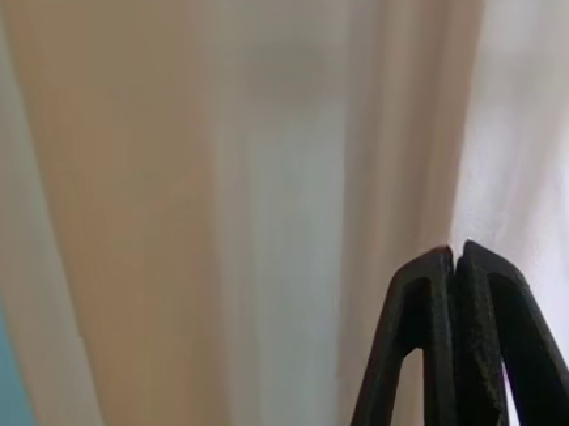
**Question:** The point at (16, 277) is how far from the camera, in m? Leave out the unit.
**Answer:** 0.504

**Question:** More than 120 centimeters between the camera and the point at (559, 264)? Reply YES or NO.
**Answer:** NO

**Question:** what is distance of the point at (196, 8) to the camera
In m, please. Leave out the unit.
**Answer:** 0.444

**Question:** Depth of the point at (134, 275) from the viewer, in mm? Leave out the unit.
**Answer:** 509

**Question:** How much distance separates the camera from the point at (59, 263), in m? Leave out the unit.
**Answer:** 0.498

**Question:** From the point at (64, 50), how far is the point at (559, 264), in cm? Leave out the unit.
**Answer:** 41.1

